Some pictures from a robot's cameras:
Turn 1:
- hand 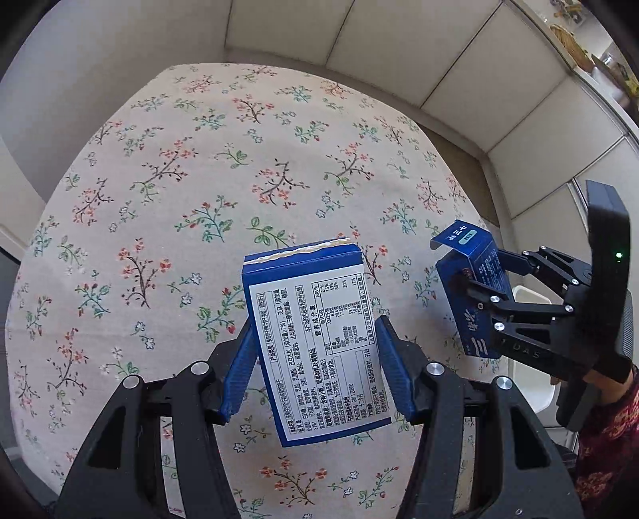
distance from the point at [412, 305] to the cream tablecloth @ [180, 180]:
25.8cm
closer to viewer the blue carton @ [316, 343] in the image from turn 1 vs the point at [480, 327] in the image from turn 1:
The blue carton @ [316, 343] in the image from turn 1
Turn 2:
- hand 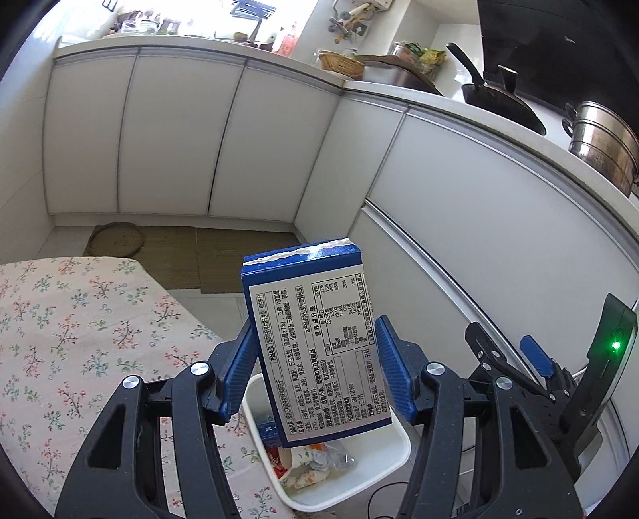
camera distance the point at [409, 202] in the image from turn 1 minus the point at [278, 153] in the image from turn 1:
4.0cm
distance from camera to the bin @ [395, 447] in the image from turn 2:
30.9cm
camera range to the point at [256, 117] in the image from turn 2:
77.3cm
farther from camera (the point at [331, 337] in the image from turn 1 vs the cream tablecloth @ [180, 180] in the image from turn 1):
The cream tablecloth @ [180, 180] in the image from turn 1
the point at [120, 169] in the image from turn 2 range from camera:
64.1cm
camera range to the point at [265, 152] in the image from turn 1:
23.5cm
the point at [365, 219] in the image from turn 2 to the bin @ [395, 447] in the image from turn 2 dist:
61.3cm
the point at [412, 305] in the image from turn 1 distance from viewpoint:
22.9cm
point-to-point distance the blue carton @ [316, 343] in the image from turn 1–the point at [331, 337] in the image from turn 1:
0.7cm
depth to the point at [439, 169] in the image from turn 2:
51.1cm
